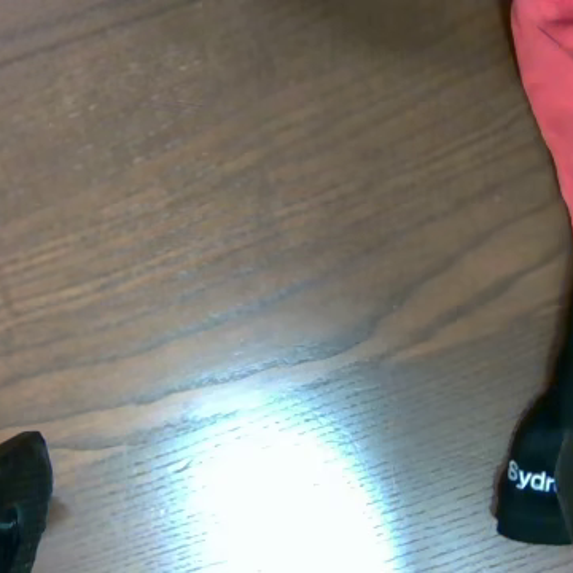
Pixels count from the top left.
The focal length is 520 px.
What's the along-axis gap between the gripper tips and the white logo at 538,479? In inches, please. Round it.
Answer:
Roughly 5 in ahead of the tips.
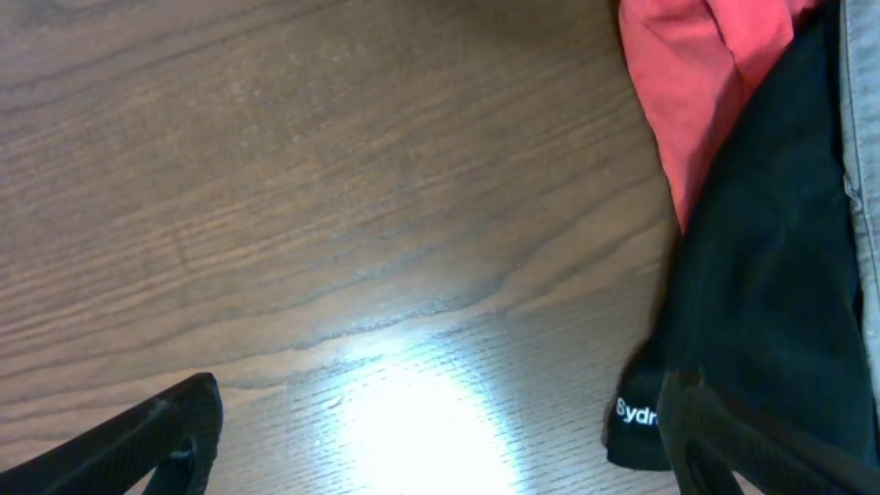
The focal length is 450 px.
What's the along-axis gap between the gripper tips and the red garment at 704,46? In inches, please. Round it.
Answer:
Roughly 7 in ahead of the tips.
